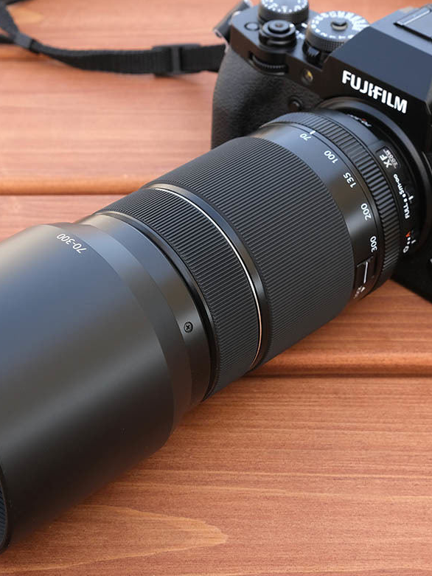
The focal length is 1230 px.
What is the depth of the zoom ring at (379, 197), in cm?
45.2
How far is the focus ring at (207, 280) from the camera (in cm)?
41.1
